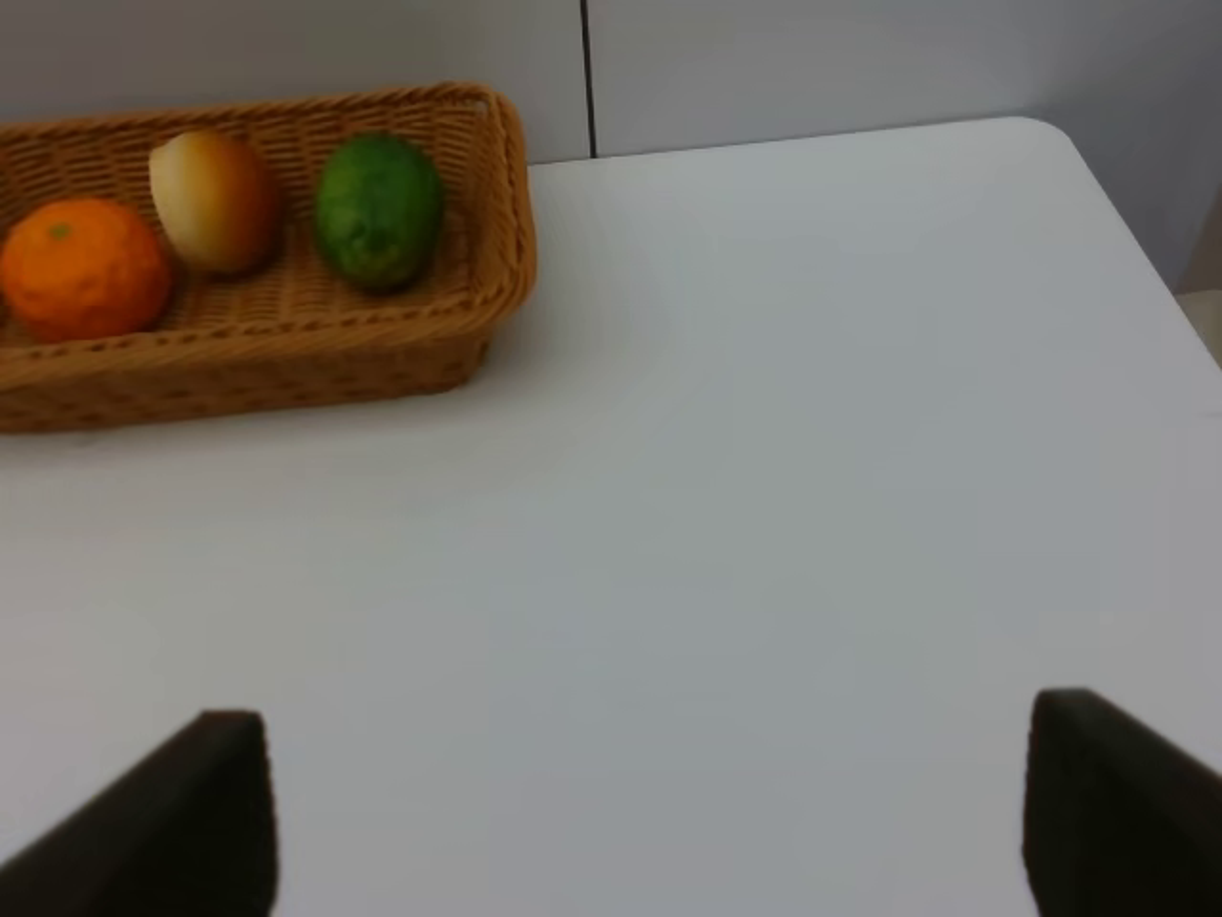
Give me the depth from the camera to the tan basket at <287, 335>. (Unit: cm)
44.4 cm.
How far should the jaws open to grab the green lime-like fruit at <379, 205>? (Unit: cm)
5.4 cm.
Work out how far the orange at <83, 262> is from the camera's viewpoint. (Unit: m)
0.478 m.
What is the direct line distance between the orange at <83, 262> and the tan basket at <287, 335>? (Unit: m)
0.104 m.
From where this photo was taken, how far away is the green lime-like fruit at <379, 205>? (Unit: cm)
48.9 cm.
